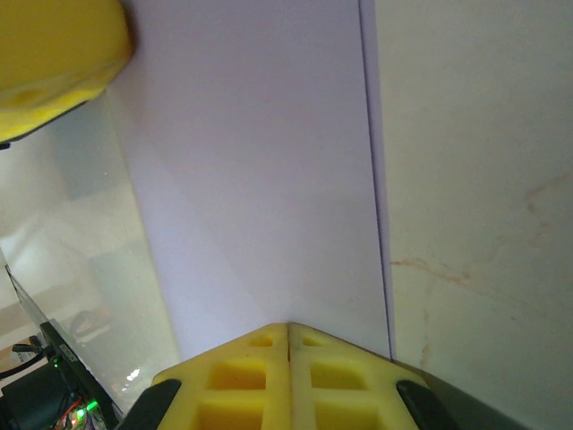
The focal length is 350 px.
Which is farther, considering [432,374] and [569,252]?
[432,374]

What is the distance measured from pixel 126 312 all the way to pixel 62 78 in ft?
0.48

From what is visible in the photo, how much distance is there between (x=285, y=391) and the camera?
0.06 meters

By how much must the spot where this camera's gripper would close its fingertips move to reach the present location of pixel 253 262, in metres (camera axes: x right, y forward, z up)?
(-0.010, 0.001, 0.021)

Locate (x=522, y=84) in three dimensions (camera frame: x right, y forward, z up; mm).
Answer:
(29, 43, 16)

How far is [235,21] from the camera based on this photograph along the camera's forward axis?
7.1 cm

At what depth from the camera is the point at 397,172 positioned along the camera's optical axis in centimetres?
5.8

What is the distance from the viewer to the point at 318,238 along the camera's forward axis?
2.98 inches

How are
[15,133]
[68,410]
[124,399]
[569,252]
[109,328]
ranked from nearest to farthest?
1. [569,252]
2. [15,133]
3. [109,328]
4. [124,399]
5. [68,410]

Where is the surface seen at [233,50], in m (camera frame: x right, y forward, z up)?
(-0.011, 0.074, 0.035)

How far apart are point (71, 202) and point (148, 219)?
0.10 m

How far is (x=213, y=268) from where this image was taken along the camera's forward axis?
0.364 feet

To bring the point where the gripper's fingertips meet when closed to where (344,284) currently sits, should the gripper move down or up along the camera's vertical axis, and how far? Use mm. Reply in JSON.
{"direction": "up", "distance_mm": 19}

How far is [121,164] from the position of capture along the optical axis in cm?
13.2

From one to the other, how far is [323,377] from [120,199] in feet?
0.37

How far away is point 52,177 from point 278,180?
188 millimetres

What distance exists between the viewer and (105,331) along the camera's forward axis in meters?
0.25

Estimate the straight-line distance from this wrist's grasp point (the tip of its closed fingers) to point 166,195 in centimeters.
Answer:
6.1

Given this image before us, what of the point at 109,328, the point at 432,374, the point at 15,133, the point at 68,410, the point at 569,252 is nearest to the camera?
the point at 569,252

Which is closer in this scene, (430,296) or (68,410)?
(430,296)

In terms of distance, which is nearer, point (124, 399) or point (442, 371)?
point (442, 371)

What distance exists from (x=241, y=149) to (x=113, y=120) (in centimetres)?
6.8

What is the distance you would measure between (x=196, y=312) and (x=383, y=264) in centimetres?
8.7

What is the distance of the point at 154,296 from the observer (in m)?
0.16

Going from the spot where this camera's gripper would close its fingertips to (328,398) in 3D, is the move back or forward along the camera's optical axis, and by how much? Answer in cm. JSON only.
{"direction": "back", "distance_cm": 3.5}

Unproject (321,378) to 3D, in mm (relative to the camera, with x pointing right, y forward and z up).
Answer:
(8, 73, -34)

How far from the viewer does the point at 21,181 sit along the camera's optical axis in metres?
0.28
